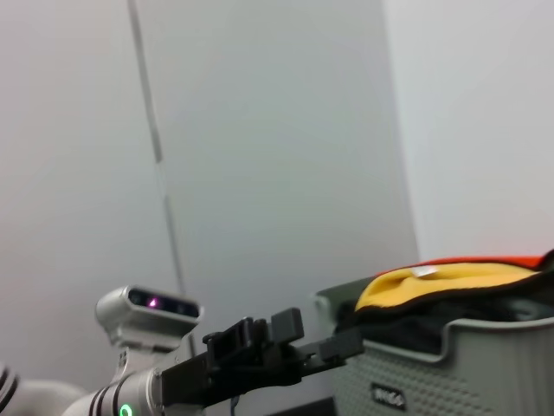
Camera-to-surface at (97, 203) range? 75.0 cm.
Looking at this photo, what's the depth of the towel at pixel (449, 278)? 54.9 cm.
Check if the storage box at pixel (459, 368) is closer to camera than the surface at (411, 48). Yes.
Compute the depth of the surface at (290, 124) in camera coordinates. 83.3 cm.
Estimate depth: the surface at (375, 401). 55.7 cm.
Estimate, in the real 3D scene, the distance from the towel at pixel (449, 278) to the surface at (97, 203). 48.8 cm.
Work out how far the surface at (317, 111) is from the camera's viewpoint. 84.6 cm.
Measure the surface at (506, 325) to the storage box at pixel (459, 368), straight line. 6.3 cm.
